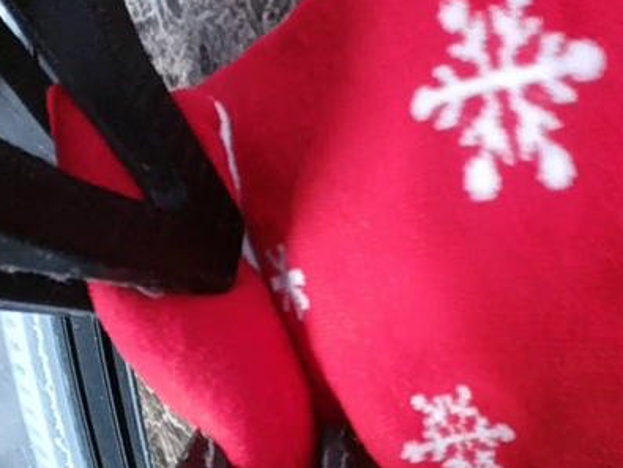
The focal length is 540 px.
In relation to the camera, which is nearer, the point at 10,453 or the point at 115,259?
the point at 115,259

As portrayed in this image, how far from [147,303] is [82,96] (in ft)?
0.100

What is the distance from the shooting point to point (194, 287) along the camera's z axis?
7.5 centimetres

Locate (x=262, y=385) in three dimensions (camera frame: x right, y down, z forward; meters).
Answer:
(-0.007, 0.022, 0.076)

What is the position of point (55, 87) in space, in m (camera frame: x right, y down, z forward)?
(-0.036, -0.021, 0.069)

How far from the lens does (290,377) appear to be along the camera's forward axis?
7.9 cm

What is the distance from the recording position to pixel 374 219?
0.070 meters

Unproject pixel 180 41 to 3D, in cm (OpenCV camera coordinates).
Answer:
(-2.6, -4.0, 10.4)

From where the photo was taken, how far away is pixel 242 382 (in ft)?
0.245

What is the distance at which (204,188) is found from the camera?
7.8 centimetres

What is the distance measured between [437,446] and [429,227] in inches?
1.19

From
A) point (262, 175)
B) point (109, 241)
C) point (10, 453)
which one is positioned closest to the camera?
point (109, 241)

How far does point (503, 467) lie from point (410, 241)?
0.033 m

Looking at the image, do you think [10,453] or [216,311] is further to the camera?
[10,453]

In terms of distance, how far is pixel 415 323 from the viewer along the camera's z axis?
0.069 metres

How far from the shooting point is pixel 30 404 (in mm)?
215

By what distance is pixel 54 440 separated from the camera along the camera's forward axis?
201mm

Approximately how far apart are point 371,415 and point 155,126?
5.1 centimetres

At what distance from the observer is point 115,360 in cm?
14.8

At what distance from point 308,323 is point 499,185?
3.6 centimetres

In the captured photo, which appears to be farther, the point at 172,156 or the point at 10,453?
the point at 10,453

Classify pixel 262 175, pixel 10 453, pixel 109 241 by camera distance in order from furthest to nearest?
1. pixel 10 453
2. pixel 262 175
3. pixel 109 241
